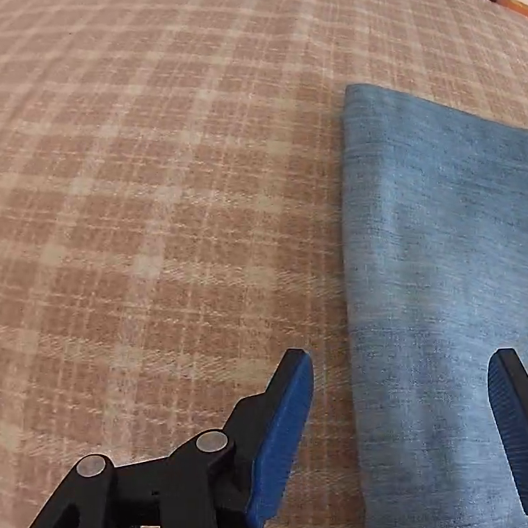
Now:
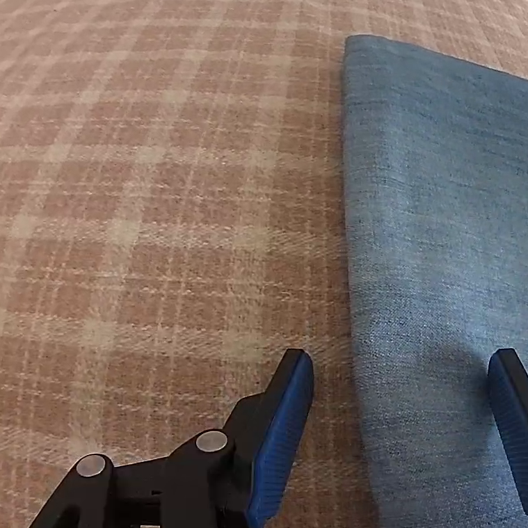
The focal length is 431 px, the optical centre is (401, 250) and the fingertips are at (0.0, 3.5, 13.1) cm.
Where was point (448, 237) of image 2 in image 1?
[433, 279]
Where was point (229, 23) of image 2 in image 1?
[238, 61]
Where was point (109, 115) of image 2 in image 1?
[128, 151]
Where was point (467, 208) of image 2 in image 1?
[450, 253]
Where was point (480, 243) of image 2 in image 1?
[461, 283]
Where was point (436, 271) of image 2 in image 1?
[423, 309]
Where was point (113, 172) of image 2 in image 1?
[135, 209]
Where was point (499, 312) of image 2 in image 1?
[480, 342]
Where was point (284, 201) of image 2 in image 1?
[289, 244]
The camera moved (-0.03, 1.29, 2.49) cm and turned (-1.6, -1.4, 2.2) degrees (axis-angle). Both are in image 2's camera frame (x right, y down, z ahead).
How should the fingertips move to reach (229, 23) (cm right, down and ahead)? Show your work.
Same point in image 1: (238, 61)
Lens distortion: too large to triangulate
Depth ≈ 21.8 cm
Right of the camera ≈ -10.4 cm
Down from the camera ≈ -13.7 cm
Offset = (right, down, depth) - fingertips = (-10.4, -13.7, 21.8) - (0.0, 3.5, 13.1) = (-10.4, -17.2, 8.7) cm
Would the fingertips close on that exact spot? no
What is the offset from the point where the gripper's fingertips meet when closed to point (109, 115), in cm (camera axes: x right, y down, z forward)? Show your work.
Same point in image 1: (128, 151)
Lens distortion: too large to triangulate
Depth ≈ 15.5 cm
Right of the camera ≈ -13.2 cm
Down from the camera ≈ -6.1 cm
Offset = (right, down, depth) - fingertips = (-13.2, -6.1, 15.5) - (0.0, 3.5, 13.1) = (-13.2, -9.6, 2.4) cm
Would the fingertips close on that exact spot? no
